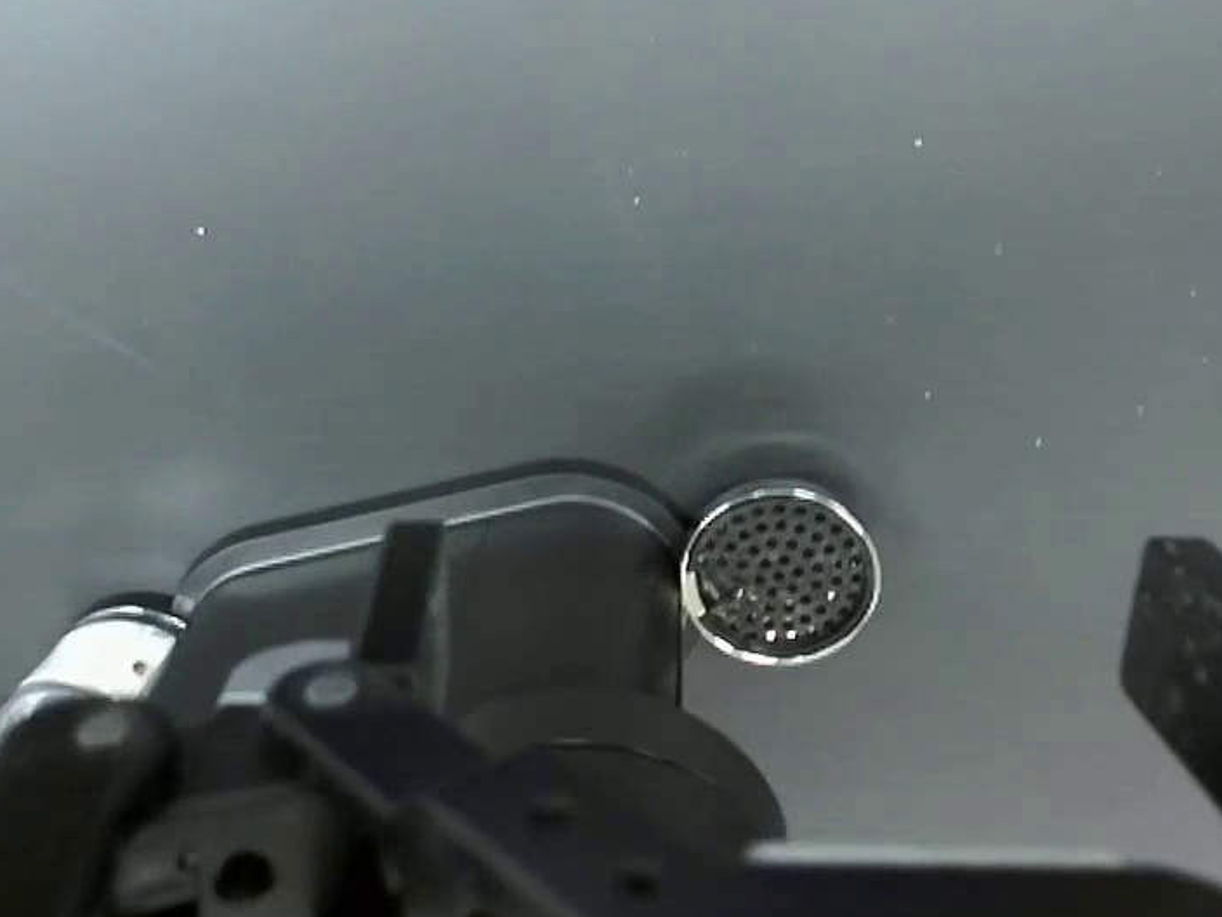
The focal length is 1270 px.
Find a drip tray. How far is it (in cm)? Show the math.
Pixel: (781, 575)
Edge pixels: (681, 575), (880, 575)
Size in pixels = 880 - 681 = 199 px
True size ≈ 9.0 cm
Depth = focal length * true size / size in pixels = 1270 * 9.0 / 199 = 57.4 cm
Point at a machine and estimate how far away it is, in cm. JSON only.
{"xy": [559, 589], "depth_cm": 54.2}
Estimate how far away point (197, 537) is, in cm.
64.2
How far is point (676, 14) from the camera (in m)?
0.527
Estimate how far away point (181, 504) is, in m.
0.636
